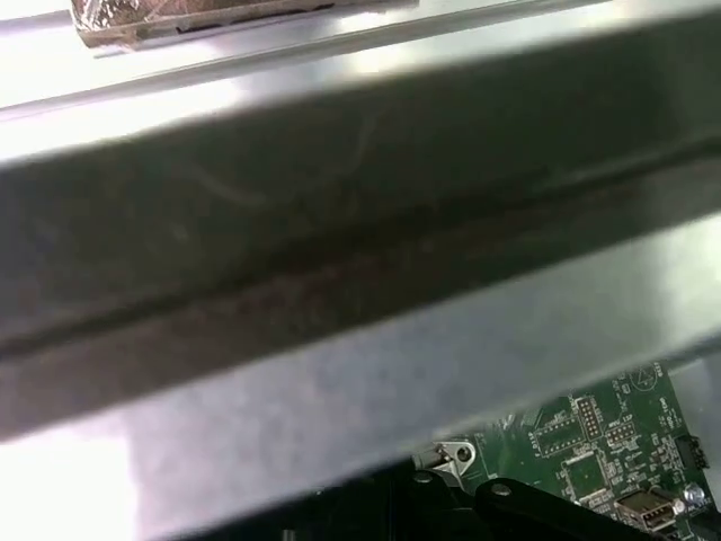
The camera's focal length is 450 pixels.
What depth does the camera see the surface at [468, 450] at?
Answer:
17.3 cm
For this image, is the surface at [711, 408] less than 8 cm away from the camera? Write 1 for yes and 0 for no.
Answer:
0
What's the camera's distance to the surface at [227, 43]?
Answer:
19.9 cm
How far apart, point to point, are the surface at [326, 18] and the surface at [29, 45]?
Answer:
12.9 cm
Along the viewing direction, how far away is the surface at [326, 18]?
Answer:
20.7 cm
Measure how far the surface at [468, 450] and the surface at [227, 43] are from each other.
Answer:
20.2 cm
